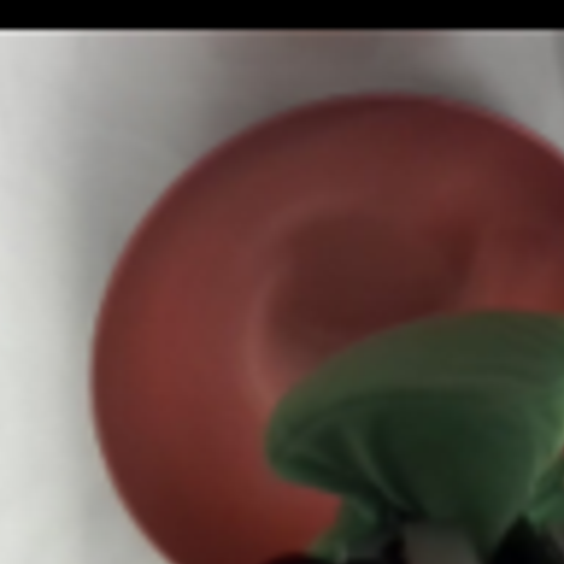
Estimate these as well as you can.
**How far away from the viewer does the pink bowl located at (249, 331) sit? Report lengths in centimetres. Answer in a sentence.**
The camera is separated from the pink bowl located at (249, 331) by 26.9 cm.

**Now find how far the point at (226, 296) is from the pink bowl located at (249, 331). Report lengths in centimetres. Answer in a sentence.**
The vector from the pink bowl located at (249, 331) to the point at (226, 296) has a length of 1.7 cm.

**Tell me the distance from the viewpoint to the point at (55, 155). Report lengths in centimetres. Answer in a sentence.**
From the lens, the point at (55, 155) is about 26.2 cm away.

